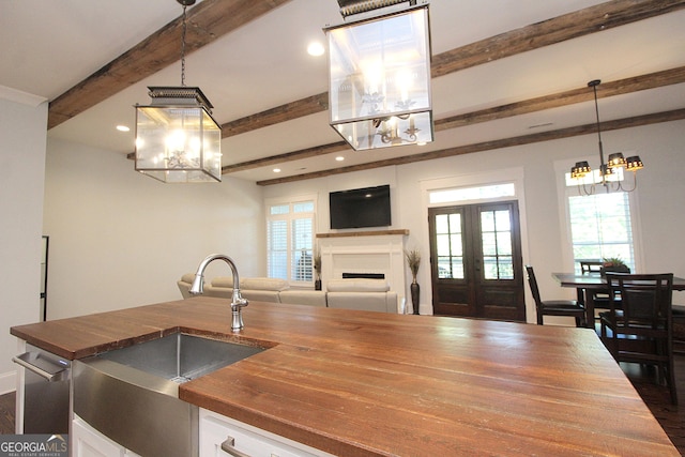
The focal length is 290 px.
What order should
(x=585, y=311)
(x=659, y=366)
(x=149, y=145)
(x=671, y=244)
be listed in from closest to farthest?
(x=149, y=145) < (x=659, y=366) < (x=585, y=311) < (x=671, y=244)

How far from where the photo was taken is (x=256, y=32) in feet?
7.47

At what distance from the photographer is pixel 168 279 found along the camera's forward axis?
17.7 ft

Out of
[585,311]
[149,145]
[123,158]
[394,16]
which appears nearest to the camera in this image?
[394,16]

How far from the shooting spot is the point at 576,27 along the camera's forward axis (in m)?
2.18

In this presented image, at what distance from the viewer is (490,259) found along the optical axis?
514cm

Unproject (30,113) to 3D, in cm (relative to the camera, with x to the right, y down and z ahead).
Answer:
(-320, -118, 303)

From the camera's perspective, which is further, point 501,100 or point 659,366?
point 501,100

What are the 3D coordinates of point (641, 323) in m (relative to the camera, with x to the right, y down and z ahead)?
(2.60, 0.83, 2.56)

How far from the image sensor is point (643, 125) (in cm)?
419

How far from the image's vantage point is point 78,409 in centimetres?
116

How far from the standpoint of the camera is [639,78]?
309 cm

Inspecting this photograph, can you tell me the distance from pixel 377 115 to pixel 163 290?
5526 mm

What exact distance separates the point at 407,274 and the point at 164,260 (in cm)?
456

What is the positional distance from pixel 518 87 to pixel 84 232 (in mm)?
6120

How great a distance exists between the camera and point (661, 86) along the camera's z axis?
10.2 feet

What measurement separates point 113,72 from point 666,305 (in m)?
5.01

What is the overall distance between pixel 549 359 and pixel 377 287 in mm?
2230

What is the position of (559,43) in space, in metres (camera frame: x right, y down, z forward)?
(1.85, -1.58, 2.51)

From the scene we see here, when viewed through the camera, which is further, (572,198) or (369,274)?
(369,274)

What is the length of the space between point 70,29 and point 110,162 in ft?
10.4

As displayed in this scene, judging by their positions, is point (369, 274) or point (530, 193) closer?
point (530, 193)

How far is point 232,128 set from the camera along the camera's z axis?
396 centimetres
